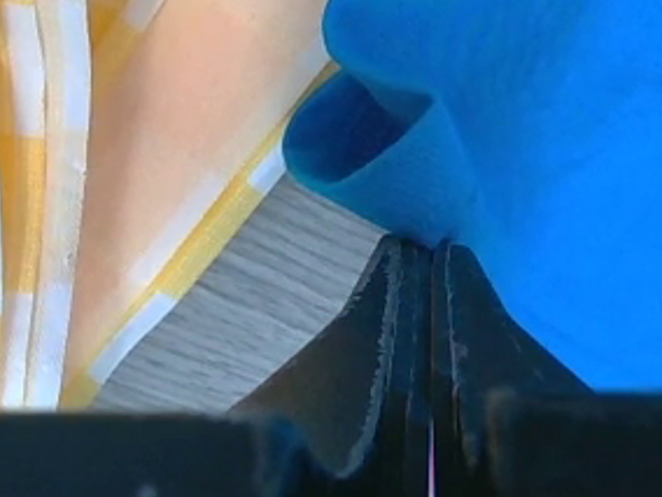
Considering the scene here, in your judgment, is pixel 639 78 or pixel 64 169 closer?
pixel 64 169

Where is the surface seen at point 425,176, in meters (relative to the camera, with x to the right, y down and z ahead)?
(0.016, -0.012, 0.150)

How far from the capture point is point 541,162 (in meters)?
0.185

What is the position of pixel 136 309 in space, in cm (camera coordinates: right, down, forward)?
(-3.7, 1.1, 18.3)

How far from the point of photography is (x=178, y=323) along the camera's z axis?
193 mm

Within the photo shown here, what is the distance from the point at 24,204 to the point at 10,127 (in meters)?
0.013

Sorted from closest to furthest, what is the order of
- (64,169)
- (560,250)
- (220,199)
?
(64,169), (220,199), (560,250)

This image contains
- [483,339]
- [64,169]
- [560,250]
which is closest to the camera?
[483,339]

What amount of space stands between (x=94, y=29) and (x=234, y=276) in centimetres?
5.7

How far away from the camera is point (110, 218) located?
0.174 meters

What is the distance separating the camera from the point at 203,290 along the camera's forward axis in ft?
0.623

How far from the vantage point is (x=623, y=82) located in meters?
0.178

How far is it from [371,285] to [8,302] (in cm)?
6.9

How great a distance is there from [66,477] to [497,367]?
0.062 meters

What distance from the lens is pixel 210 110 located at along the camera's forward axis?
0.167 metres

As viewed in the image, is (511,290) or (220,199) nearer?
(220,199)

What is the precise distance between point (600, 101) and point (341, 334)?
101 mm

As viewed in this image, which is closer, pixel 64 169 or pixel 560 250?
pixel 64 169

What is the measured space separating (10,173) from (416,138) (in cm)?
6.5

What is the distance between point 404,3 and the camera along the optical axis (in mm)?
165

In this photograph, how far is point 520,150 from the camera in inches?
7.21

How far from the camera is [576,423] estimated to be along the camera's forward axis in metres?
0.034

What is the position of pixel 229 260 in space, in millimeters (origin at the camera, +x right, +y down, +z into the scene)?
(-20, 2, 187)
